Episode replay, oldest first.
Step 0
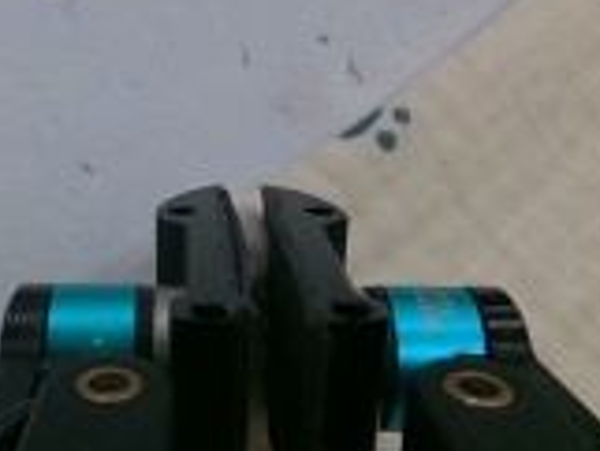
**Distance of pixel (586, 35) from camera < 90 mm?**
no

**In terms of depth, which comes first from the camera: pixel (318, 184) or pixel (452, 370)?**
pixel (452, 370)

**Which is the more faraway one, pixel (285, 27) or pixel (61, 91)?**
pixel (285, 27)

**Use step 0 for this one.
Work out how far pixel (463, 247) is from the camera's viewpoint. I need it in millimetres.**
133

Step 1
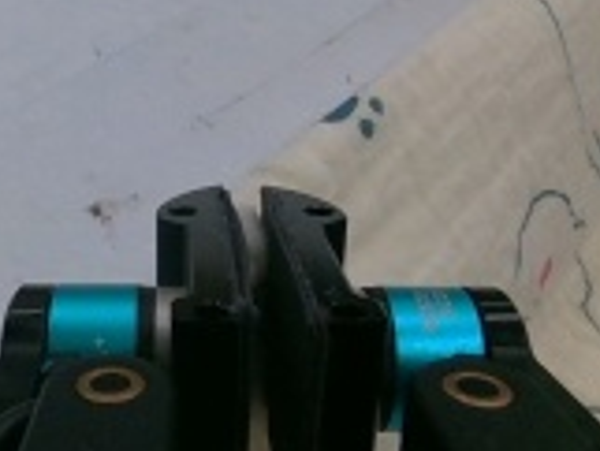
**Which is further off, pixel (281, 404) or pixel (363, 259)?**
pixel (363, 259)

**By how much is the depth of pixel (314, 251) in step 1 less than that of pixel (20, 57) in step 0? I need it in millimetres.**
50

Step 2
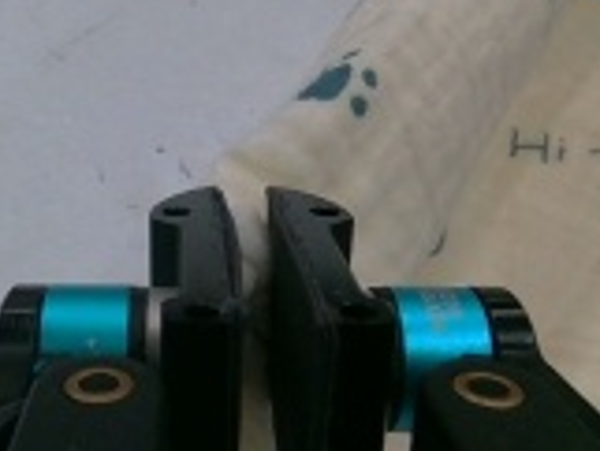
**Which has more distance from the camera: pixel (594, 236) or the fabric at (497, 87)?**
pixel (594, 236)

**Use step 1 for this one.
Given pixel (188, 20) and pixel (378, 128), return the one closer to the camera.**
pixel (378, 128)

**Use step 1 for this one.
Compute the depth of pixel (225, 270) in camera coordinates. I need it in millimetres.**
88

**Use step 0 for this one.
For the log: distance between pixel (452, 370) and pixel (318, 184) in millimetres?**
59

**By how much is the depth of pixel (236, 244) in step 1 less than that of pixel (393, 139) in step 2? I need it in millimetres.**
42

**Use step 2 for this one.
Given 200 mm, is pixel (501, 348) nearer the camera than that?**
yes

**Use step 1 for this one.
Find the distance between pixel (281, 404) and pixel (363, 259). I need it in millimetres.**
49

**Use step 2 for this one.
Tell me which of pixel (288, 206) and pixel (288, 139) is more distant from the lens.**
pixel (288, 139)

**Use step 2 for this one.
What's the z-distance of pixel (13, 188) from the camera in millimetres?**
191

